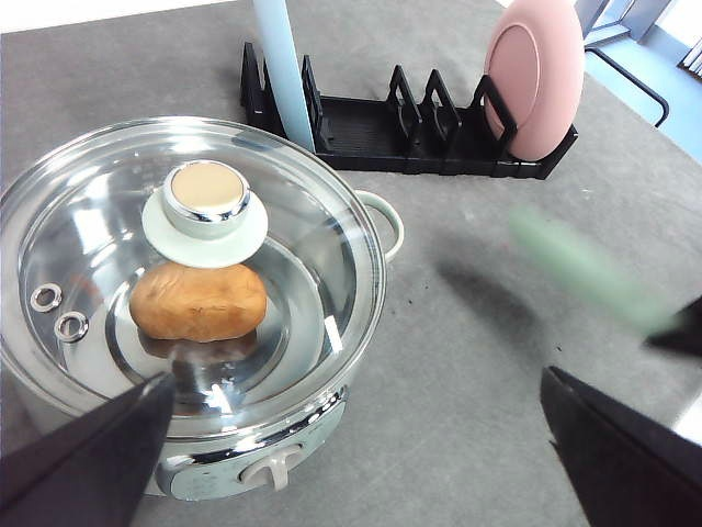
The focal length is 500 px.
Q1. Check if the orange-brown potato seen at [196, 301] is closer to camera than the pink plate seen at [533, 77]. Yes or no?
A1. Yes.

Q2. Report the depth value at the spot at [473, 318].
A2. 52.0 cm.

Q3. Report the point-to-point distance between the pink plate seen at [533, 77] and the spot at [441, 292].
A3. 26.4 cm.

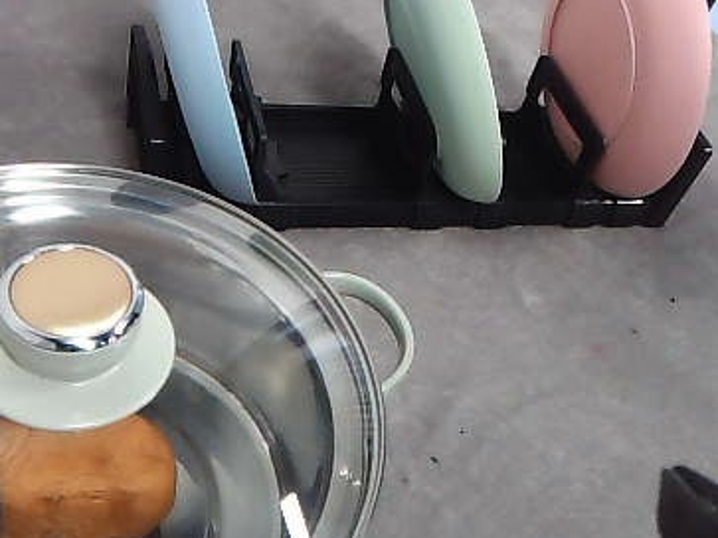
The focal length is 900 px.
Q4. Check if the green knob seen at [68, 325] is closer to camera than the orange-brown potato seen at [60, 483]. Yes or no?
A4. Yes.

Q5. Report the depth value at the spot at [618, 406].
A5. 57.7 cm.

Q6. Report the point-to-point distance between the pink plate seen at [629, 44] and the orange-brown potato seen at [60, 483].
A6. 44.0 cm.

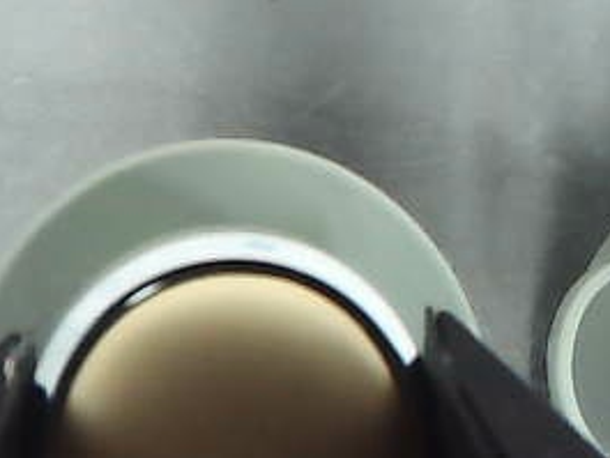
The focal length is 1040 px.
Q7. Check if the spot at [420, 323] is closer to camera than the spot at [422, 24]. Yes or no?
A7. Yes.

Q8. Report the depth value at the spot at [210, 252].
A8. 10.8 cm.

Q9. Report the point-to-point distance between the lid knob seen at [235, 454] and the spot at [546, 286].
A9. 37.2 cm.

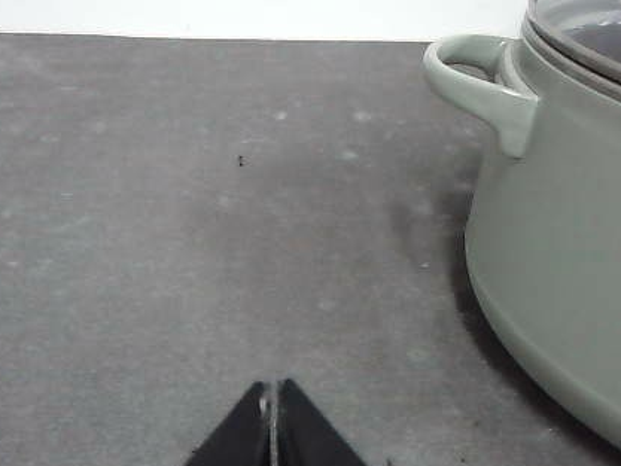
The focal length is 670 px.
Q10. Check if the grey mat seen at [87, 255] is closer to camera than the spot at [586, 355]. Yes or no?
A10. No.

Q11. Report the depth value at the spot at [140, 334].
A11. 31.3 cm.

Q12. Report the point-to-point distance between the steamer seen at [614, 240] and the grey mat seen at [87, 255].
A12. 26.3 cm.

